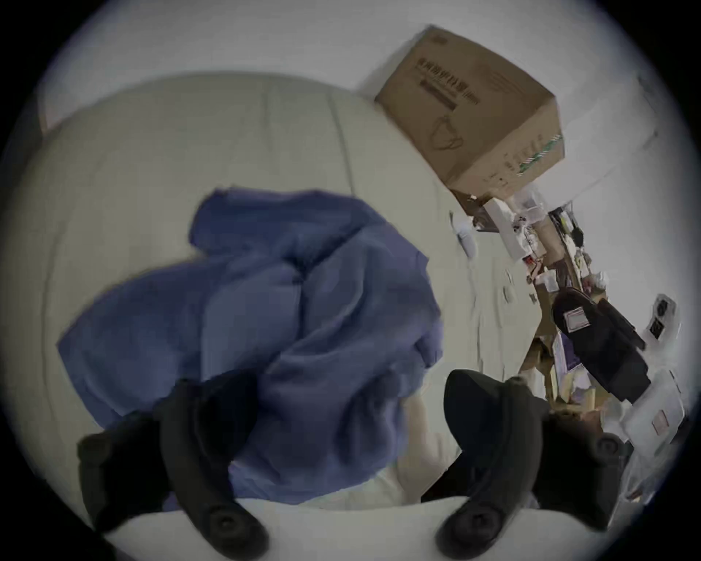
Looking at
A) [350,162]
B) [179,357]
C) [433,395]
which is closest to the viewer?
[179,357]

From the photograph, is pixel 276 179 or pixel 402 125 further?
pixel 402 125

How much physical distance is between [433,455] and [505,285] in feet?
1.766

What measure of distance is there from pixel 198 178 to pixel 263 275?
0.639 feet

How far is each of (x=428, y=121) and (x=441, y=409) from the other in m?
0.835

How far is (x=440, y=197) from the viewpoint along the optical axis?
512 millimetres

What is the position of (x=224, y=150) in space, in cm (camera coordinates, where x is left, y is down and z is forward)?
(20.2, -21.0, 24.9)

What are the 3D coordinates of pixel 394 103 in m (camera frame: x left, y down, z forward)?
(-0.184, -0.750, 0.649)

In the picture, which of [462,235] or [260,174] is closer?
[260,174]

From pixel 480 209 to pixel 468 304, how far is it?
0.523 metres

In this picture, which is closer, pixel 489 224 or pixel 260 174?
pixel 260 174

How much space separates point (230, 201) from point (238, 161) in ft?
0.341

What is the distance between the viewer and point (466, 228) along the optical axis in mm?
460

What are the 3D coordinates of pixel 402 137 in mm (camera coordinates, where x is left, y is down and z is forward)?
(-178, -497, 594)

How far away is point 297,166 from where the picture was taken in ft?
0.993

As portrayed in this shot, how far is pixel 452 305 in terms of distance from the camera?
351 mm

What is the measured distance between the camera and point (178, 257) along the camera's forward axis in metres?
0.173

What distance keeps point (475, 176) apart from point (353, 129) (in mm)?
419

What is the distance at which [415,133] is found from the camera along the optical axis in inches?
24.46

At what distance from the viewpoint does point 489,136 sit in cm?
41.9

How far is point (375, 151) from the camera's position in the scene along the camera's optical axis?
44.6 cm

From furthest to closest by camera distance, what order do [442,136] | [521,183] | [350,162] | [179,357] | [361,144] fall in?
[521,183] → [442,136] → [361,144] → [350,162] → [179,357]

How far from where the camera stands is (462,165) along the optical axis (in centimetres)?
52.3
